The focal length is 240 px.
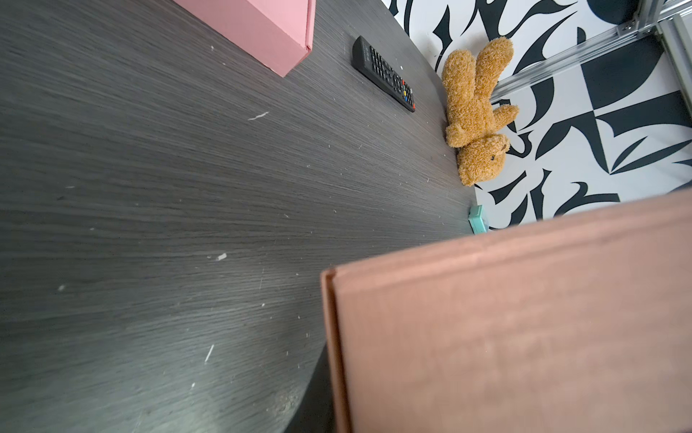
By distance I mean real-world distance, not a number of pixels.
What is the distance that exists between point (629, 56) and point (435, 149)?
55.0 cm

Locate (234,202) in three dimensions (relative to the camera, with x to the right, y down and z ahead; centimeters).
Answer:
(-9.2, -0.3, 18.6)

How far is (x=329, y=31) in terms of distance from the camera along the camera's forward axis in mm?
316

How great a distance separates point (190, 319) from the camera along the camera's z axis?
0.499ft

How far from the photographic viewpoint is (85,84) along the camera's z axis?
0.445 feet

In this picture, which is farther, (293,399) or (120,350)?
(293,399)

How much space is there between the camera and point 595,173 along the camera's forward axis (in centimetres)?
60.4

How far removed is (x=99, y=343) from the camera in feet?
0.403

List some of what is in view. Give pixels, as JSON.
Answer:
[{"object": "outer panel", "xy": [524, 337]}]

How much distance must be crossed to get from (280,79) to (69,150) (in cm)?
16.4

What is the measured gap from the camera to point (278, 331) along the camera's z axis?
0.634 ft

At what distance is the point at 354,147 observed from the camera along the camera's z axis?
31.2cm

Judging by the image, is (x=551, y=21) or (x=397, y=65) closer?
(x=397, y=65)

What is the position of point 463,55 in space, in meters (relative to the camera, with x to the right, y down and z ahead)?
(0.228, -0.297, 0.510)

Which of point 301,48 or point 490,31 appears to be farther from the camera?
point 490,31

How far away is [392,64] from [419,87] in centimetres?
10.9

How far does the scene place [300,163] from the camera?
0.791ft

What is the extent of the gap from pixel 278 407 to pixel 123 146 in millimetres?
197
